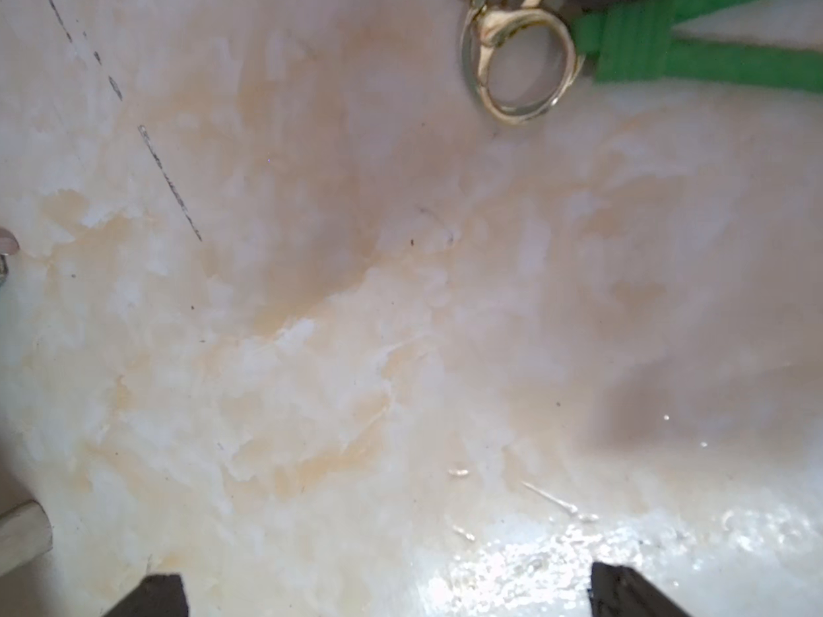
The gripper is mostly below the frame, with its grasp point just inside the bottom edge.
What's the left-right, up-down, front-back correction to get the jaws on the green strap at (x=625, y=37) (cm)?
=> right by 5.1, up by 10.2, forward by 5.1
